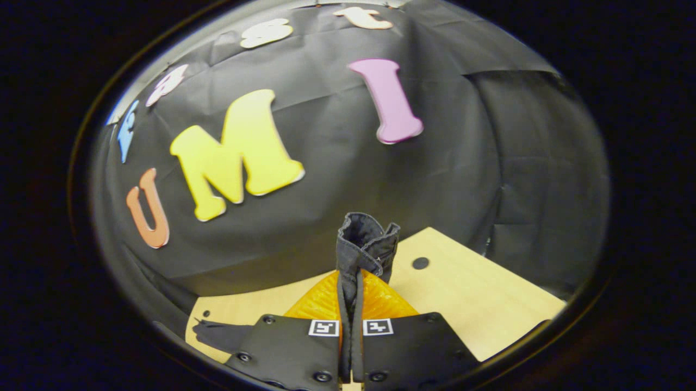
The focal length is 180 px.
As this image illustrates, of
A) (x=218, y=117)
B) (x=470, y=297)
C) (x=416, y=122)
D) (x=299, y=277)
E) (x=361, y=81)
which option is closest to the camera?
(x=470, y=297)

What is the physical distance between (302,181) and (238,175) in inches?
6.34

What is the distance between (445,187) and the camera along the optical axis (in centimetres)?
55.9

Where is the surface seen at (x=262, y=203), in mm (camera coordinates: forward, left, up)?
(383, 207, -10)

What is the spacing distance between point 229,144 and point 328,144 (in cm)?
24.8

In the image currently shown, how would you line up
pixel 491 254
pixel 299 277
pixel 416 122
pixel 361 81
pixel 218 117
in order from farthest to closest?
pixel 491 254
pixel 299 277
pixel 416 122
pixel 361 81
pixel 218 117

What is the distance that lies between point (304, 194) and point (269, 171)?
0.342ft

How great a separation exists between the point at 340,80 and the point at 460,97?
46.7 cm

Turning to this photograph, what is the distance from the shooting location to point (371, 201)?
476 millimetres

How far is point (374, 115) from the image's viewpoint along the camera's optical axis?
39.8cm

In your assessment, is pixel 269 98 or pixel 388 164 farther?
pixel 388 164

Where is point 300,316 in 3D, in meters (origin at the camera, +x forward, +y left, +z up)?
(0.069, 0.025, -0.069)

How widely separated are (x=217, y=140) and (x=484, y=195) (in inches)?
36.39

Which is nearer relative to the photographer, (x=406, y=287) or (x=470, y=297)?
(x=470, y=297)

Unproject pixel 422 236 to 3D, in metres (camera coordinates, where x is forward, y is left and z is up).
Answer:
(0.572, -0.264, -0.148)

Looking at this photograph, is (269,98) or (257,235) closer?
(269,98)

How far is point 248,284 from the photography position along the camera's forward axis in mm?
471

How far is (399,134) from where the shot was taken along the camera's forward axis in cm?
43.5

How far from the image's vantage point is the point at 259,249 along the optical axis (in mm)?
419

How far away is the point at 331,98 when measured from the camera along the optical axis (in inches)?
14.14

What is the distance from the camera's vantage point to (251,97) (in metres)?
0.309

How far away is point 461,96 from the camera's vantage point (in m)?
0.443

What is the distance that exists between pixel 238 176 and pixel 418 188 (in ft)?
1.703
